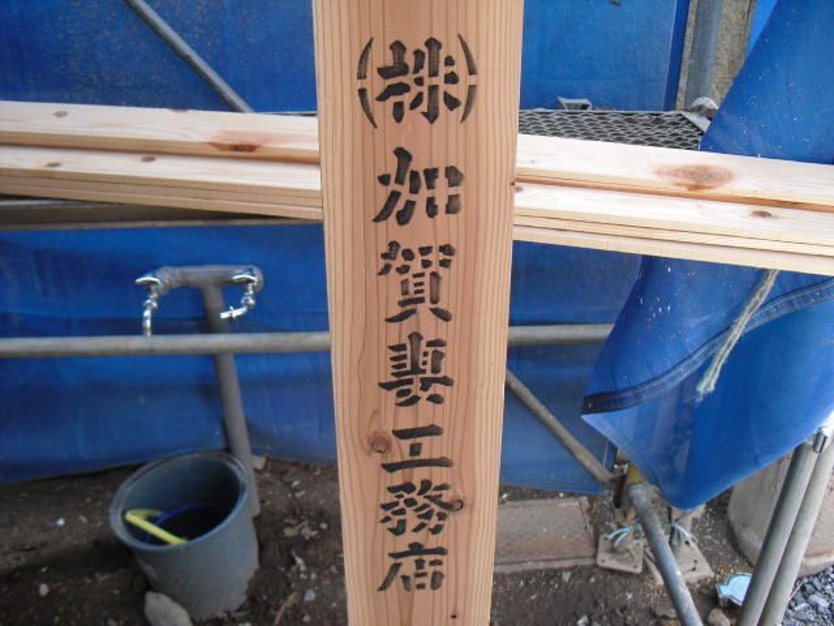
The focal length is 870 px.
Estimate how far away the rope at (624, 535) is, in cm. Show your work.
Edge pixels: (610, 542), (638, 524)
Physical size ≈ 8.5 cm
Size in pixels = √((638 - 610)² + (542 - 524)²) = 33 px
Distance = focal length · physical size / size in pixels = 870 · 8.5 / 33 = 224.1 cm
